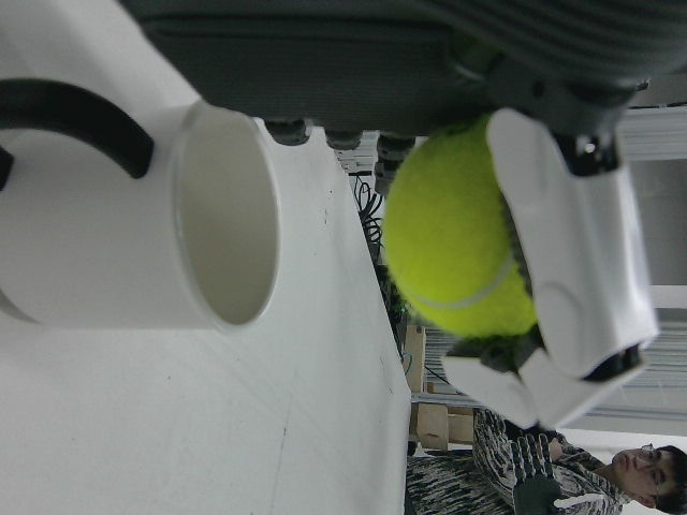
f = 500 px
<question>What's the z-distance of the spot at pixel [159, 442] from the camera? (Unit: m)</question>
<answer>The depth is 0.300 m.</answer>
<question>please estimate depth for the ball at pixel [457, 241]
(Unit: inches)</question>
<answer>Its depth is about 4.7 in.</answer>
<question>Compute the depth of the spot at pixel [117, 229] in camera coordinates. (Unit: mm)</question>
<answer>The camera is 147 mm from the spot at pixel [117, 229].</answer>
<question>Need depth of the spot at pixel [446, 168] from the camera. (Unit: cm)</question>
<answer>The depth is 11.4 cm.</answer>
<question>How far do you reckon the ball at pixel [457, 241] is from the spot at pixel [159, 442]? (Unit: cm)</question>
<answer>About 25.6 cm apart.</answer>
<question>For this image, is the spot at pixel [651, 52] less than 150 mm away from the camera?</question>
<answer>Yes.</answer>
